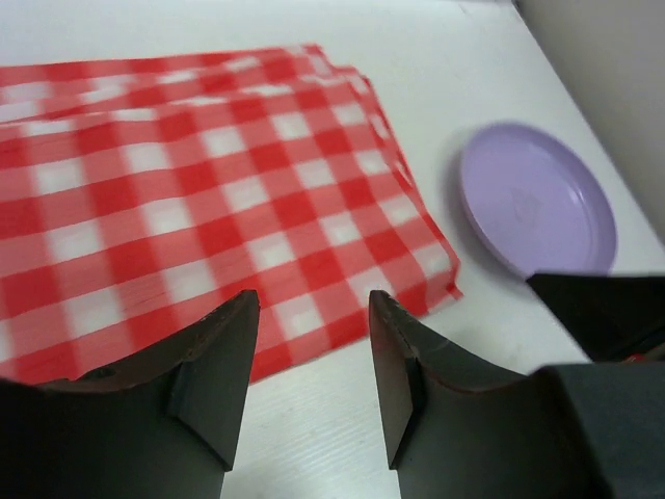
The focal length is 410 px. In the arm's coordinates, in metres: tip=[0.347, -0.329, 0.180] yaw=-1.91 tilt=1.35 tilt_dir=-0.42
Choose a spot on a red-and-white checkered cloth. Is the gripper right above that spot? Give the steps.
Red-and-white checkered cloth: at (171, 184)
Going straight down, the gripper lands at: (256, 373)
Error right in the image ≈ -0.079 m
Error up in the image ≈ 0.144 m
Image right, in the arm's axes = (cos(yaw), sin(yaw)) = (cos(-1.91), sin(-1.91)) = (-0.333, -0.943)
Image up, in the arm's axes = (-sin(yaw), cos(yaw)) = (0.943, -0.333)
Move = error right · image right + error up · image up = -0.079 · (-0.333, -0.943) + 0.144 · (0.943, -0.333) = (0.162, 0.027) m
New position = tip + move = (0.347, -0.329) + (0.162, 0.027) = (0.509, -0.302) m
Length of the move = √(0.162² + 0.027²) = 0.164 m
Lined up (within 0.02 m)? 0.164 ≥ 0.02, so no
